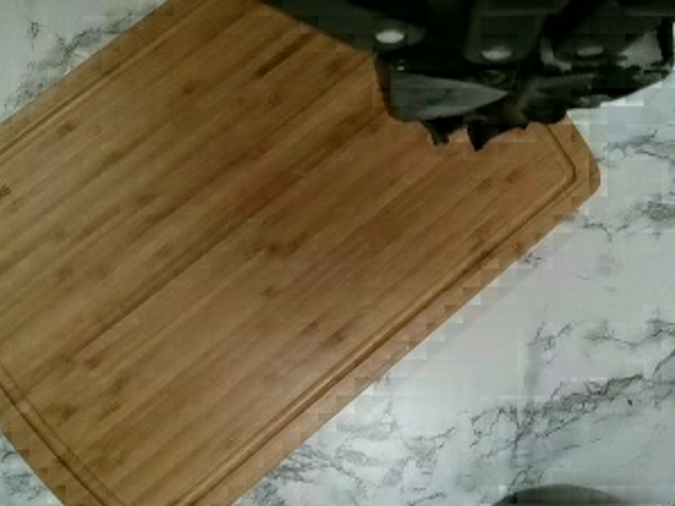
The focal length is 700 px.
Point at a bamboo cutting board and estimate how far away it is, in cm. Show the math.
Pixel: (222, 269)
Opposite edges: (96, 55), (373, 379)
Apparent size = √((373 − 96)² + (379 − 55)²) = 426 px
True size ≈ 29.1 cm
Depth = focal length × true size / apparent size = 700 × 29.1 / 426 = 47.8 cm
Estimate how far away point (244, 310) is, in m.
0.453
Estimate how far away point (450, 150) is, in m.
0.472
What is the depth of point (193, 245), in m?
0.460
